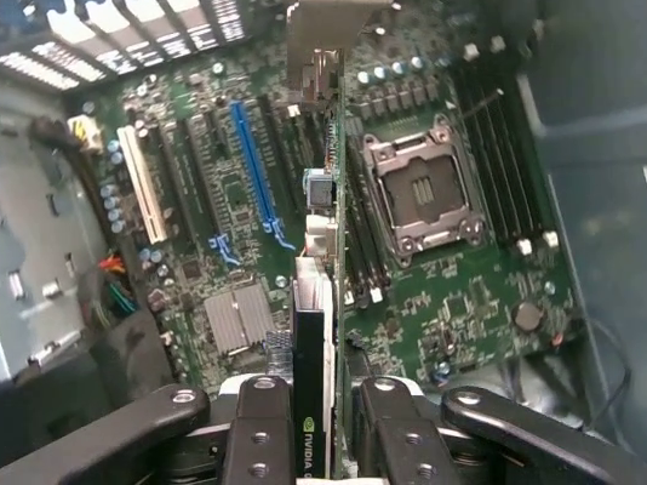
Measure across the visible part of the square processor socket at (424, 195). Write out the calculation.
Real size ≈ 8.4 cm
Opposite edges: (408, 136), (438, 245)
Size in the image = √((438 - 408)² + (245 - 136)²) = 113 px
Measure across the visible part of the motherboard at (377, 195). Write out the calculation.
Real size ≈ 31.2 cm
Opposite edges: (123, 259), (534, 156)
Size in the image = √((534 - 123)² + (259 - 156)²) = 424 px
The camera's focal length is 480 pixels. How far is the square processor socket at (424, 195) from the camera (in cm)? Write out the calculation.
Distance from the camera = focal length × real size / size in the image = 480 × 8.4 / 113 = 35.7 cm
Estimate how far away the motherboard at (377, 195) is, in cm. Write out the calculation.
Distance from the camera = focal length × real size / size in the image = 480 × 31.2 / 424 = 35.3 cm
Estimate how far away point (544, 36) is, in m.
0.313
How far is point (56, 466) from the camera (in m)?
0.075
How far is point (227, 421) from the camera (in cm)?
9.8
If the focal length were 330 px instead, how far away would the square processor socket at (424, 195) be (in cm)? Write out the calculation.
Distance from the camera = focal length × real size / size in the image = 330 × 8.4 / 113 = 24.5 cm
